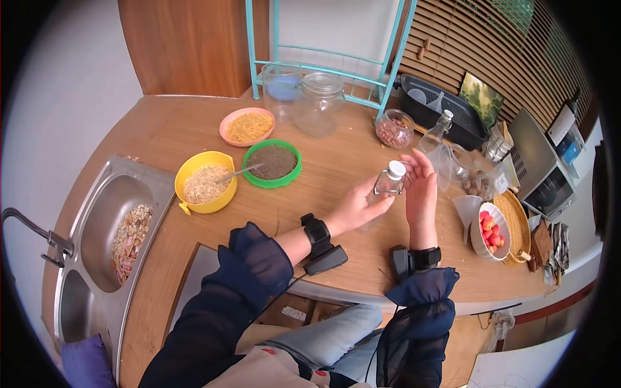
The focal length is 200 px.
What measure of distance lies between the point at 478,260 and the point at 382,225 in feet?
0.993

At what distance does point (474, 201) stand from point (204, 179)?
0.619 m

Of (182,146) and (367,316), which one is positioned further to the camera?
(367,316)

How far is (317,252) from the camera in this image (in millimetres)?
308

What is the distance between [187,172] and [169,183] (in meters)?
0.069

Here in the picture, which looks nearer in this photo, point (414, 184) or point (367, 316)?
point (414, 184)

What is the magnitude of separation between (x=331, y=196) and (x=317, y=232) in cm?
11.8

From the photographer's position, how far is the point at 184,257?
1.020ft

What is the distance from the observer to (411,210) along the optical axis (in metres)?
0.313

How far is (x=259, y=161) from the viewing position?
0.425 meters

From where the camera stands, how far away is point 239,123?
0.474m

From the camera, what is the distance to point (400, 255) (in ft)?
0.973

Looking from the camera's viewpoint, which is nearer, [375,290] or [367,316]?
[375,290]

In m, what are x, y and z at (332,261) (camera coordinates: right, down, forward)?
(0.045, 0.114, 0.307)

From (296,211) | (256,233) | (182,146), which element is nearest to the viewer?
(256,233)

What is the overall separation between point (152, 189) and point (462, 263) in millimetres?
759

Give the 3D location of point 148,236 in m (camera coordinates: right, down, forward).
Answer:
(-0.325, 0.093, 0.310)

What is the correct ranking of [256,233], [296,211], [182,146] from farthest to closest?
[182,146] > [296,211] > [256,233]

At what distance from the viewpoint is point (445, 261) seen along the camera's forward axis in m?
0.342

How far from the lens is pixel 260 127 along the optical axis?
46.3 centimetres

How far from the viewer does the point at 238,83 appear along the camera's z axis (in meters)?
0.539

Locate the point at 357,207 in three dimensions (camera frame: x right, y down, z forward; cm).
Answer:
(8.0, 2.5, 30.0)

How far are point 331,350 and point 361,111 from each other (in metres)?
0.706
